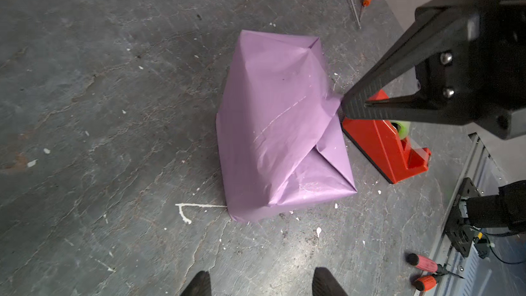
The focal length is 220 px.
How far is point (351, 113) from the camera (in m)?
0.17
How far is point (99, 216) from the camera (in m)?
0.20
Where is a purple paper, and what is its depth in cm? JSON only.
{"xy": [285, 167], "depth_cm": 14.3}
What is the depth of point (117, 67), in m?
0.24
